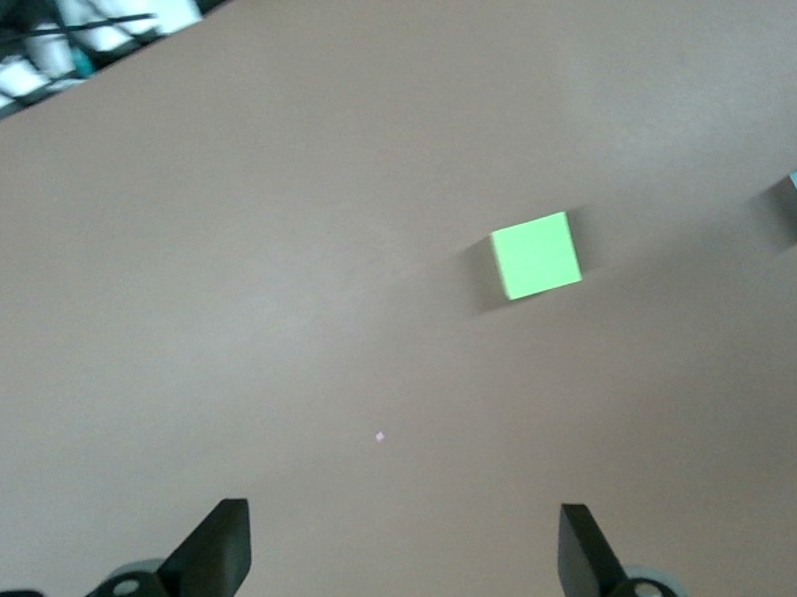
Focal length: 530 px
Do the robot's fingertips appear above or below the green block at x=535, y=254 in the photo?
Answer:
below
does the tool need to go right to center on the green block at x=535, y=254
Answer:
yes
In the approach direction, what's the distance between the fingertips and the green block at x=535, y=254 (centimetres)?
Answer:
29.5 cm
